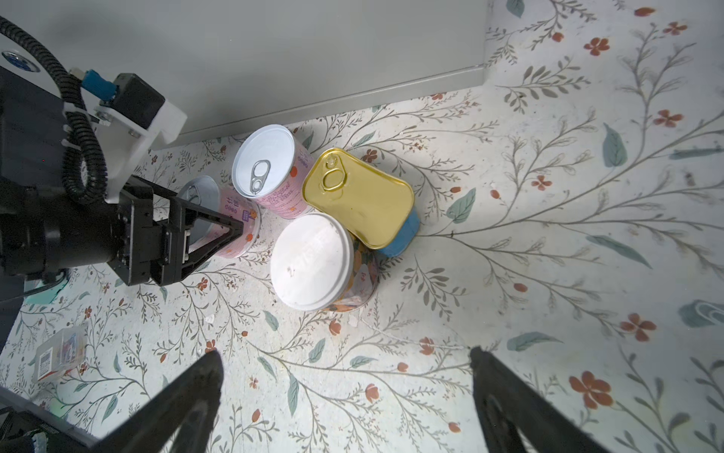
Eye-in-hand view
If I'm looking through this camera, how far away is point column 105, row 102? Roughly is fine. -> 186 mm.
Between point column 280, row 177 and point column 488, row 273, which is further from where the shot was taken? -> Point column 280, row 177.
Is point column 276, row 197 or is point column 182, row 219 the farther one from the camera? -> Point column 276, row 197.
